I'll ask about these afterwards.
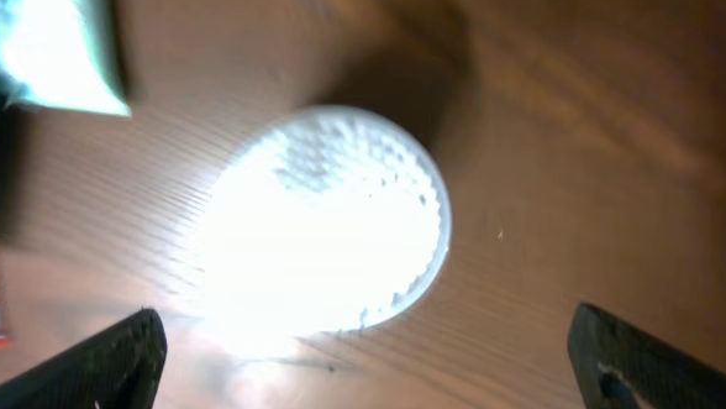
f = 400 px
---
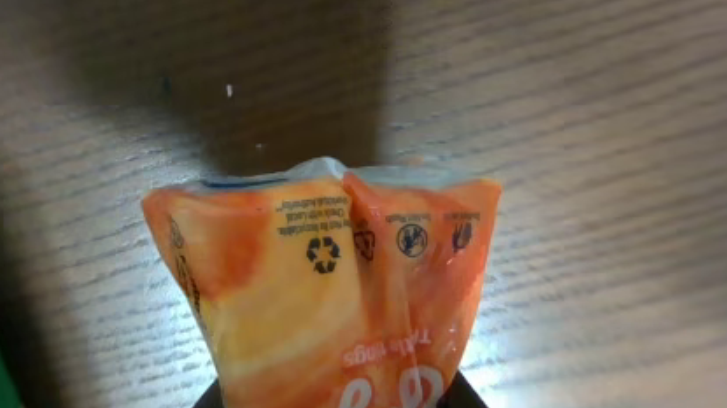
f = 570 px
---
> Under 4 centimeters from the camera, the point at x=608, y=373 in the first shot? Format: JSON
{"estimate": false}
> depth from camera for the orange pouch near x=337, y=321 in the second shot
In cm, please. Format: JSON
{"estimate_cm": 7.0}
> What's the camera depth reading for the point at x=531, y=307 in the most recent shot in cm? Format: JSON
{"estimate_cm": 14.4}
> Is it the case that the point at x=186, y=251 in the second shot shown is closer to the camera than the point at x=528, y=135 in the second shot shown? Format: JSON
{"estimate": true}
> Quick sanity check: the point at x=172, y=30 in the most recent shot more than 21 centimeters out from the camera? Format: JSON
{"estimate": false}
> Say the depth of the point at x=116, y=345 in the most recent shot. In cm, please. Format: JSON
{"estimate_cm": 13.5}
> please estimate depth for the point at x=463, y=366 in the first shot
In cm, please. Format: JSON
{"estimate_cm": 25.7}
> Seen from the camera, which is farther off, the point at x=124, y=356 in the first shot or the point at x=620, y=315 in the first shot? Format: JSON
{"estimate": "point at x=620, y=315 in the first shot"}
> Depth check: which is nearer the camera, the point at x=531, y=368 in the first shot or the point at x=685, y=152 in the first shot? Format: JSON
{"estimate": "point at x=685, y=152 in the first shot"}
